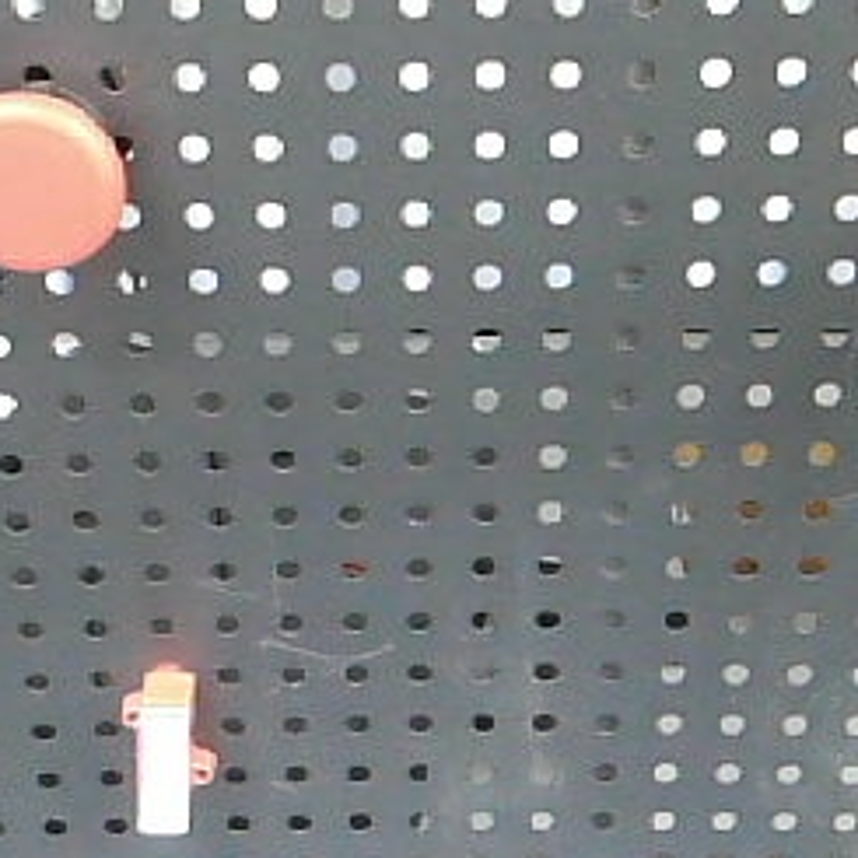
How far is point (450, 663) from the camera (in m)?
0.430
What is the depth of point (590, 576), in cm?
41.8
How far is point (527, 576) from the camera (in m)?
0.418
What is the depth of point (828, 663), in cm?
42.9
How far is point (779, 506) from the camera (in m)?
0.408
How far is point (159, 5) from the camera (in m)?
0.352
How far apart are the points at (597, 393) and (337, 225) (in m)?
0.072
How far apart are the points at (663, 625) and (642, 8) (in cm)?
15.6
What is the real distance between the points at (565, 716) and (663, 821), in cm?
4.4
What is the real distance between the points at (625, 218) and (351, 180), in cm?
6.0
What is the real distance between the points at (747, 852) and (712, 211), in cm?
18.5
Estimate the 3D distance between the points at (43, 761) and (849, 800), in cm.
20.9
